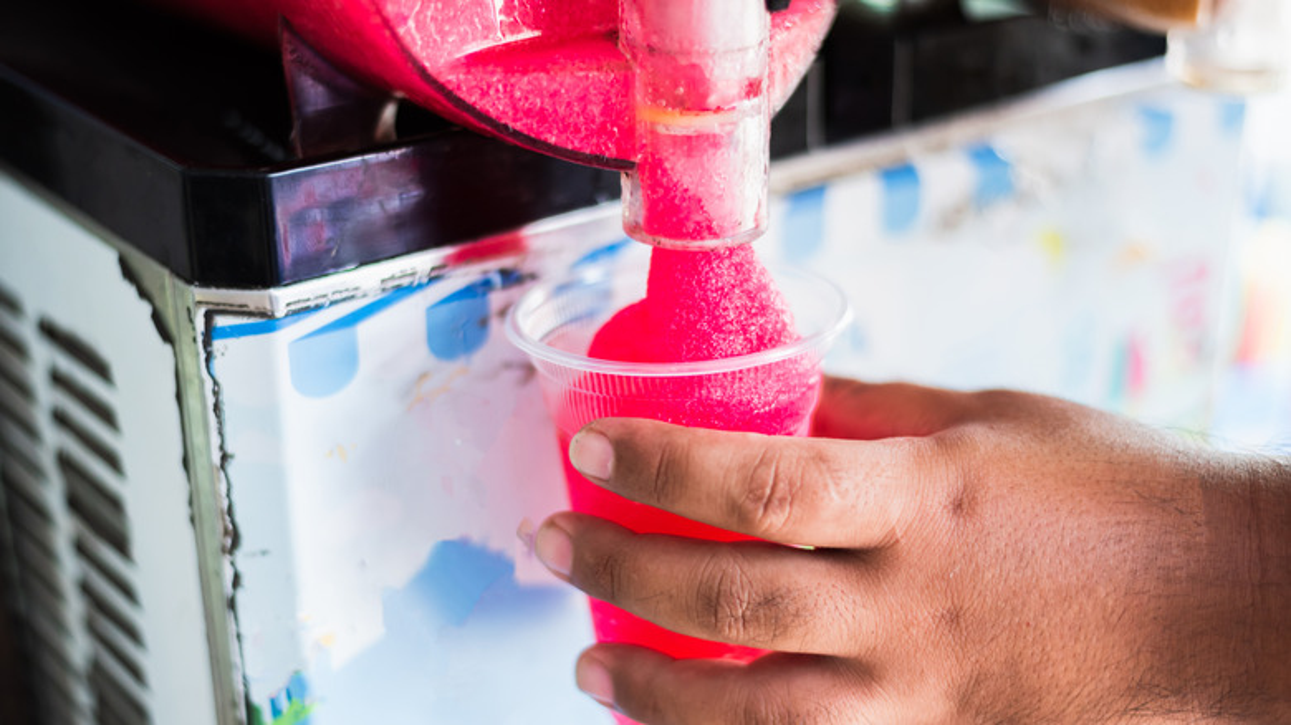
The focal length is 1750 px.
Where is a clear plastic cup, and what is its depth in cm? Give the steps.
Location: (666, 399)
Edges: (613, 641), (772, 270)
Apparent span = √((772 − 613)² + (641 − 270)²) = 404 px
Real span ≈ 10.7 cm
Distance = focal length × real span ÷ apparent span = 1750 × 10.7 ÷ 404 = 46.3 cm
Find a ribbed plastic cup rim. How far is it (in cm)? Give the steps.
Location: (672, 368)
Edges: (507, 331), (848, 321)
Apparent span = √((848 − 507)² + (331 − 321)²) = 341 px
Real span ≈ 9.0 cm
Distance = focal length × real span ÷ apparent span = 1750 × 9.0 ÷ 341 = 46.2 cm
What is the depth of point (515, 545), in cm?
53.2
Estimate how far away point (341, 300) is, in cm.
47.7
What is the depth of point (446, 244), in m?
0.494
